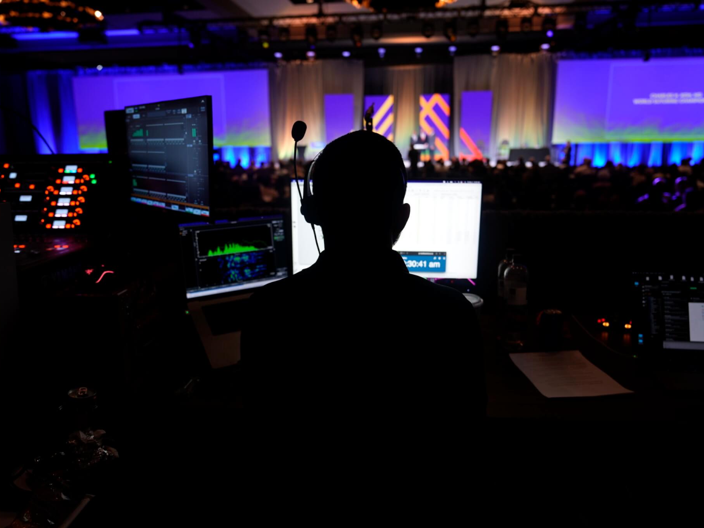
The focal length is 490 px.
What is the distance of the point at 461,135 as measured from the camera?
1253cm

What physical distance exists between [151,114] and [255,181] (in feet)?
19.8

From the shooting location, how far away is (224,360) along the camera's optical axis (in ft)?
4.80

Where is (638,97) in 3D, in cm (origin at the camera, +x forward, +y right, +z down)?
(1158, 669, -389)

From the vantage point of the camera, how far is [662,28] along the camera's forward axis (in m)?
9.58

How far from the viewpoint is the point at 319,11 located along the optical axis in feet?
29.2

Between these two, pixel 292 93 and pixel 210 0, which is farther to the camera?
pixel 292 93

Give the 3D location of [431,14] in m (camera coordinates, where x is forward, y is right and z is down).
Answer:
(10.06, 1.61, -5.09)

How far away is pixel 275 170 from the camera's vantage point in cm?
1089

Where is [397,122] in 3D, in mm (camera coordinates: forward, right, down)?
(12942, 1194, -3721)

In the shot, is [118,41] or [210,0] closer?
[210,0]

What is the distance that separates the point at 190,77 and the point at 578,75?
970 centimetres

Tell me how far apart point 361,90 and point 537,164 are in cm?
491

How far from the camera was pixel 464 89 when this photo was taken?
12411mm

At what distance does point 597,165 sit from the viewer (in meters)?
12.4

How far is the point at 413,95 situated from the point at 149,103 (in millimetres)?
11990

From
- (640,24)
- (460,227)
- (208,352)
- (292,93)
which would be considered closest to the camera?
(208,352)

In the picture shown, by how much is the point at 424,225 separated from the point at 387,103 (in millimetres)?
11823

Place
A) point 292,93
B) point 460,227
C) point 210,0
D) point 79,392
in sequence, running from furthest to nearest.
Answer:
1. point 292,93
2. point 210,0
3. point 460,227
4. point 79,392

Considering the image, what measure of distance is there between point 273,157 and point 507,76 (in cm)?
626

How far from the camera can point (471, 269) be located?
5.80 feet

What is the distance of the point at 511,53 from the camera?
11.9 meters

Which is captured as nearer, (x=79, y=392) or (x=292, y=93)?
(x=79, y=392)
